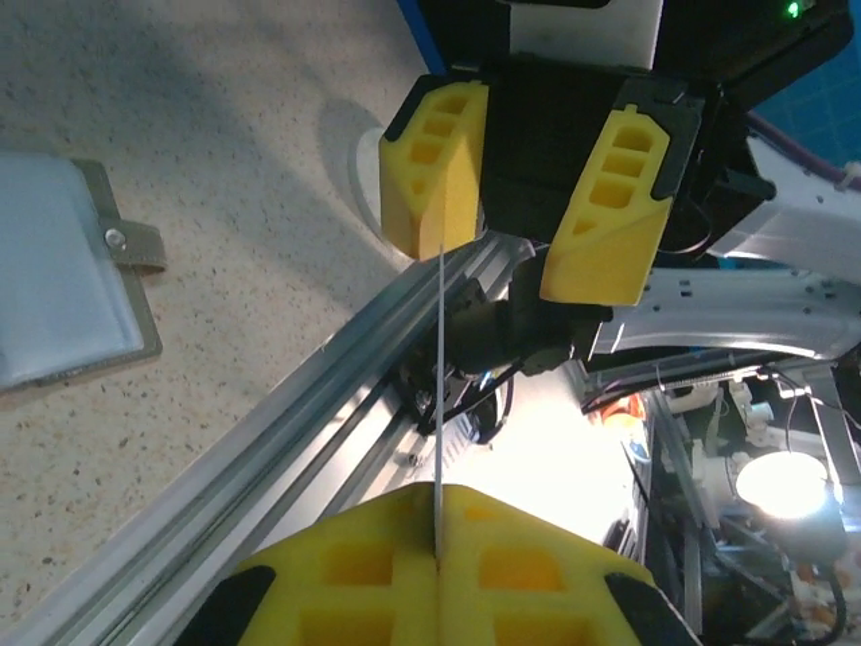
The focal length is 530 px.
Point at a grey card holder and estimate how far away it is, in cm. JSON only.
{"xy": [54, 290], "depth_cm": 23.0}
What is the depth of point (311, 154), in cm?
41.3
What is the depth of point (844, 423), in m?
0.67
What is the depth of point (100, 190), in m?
0.26
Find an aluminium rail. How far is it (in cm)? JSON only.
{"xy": [269, 444], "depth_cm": 31.7}
